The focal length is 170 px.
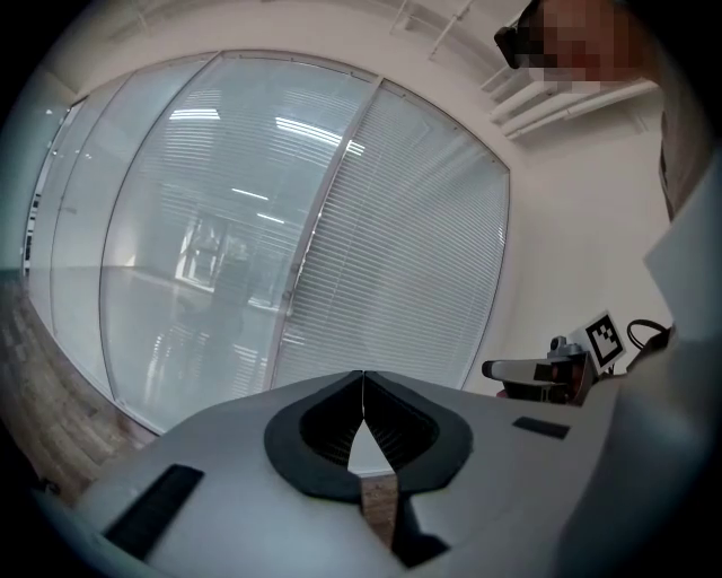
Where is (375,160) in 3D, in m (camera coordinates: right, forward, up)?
(0.062, 0.667, 0.583)

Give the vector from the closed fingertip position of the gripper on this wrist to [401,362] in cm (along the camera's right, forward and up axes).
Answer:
(18.7, 68.0, -31.2)

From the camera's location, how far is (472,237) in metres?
0.84

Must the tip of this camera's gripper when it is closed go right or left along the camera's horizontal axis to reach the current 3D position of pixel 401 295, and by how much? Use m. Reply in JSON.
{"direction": "right", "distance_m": 0.171}

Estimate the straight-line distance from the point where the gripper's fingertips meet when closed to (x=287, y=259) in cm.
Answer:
58.8

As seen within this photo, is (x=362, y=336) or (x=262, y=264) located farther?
(x=362, y=336)

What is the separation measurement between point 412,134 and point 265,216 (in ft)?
2.74

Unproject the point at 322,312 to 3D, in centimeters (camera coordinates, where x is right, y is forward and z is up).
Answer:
(-16.0, 67.6, -9.4)

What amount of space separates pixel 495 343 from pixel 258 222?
1424 millimetres

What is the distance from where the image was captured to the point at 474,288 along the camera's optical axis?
2.866 ft

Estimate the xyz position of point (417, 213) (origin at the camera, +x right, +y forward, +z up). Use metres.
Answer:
(0.266, 0.744, 0.355)

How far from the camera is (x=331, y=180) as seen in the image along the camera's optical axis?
60.9cm

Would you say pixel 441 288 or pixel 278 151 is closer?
pixel 278 151

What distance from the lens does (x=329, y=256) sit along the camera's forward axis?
2.197 ft

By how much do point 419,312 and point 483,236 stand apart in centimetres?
61.7

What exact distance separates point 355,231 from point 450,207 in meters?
0.54

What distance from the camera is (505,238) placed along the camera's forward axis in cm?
91.1

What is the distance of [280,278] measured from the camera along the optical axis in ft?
1.96

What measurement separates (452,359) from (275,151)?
4.448ft

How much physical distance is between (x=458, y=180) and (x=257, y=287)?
1.13 meters

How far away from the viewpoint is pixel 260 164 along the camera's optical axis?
528 millimetres

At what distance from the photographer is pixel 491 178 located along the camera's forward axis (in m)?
0.85

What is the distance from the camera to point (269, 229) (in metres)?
0.57

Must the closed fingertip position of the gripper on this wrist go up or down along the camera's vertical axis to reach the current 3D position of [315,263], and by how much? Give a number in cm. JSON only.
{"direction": "up", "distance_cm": 15.4}

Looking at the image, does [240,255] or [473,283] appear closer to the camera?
[240,255]
